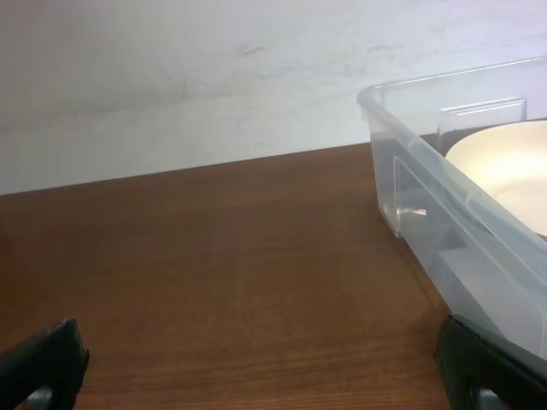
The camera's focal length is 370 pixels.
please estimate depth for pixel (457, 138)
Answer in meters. About 0.419 meters
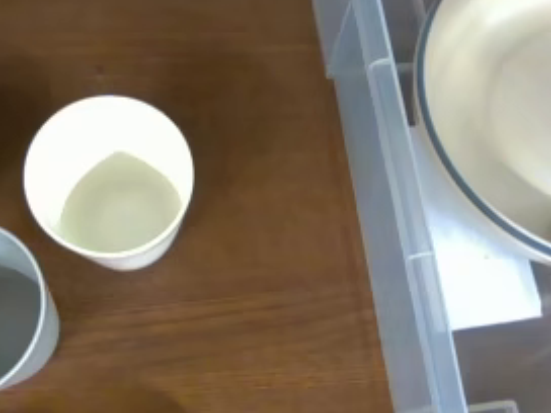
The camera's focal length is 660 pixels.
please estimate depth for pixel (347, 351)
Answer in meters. About 0.368 meters
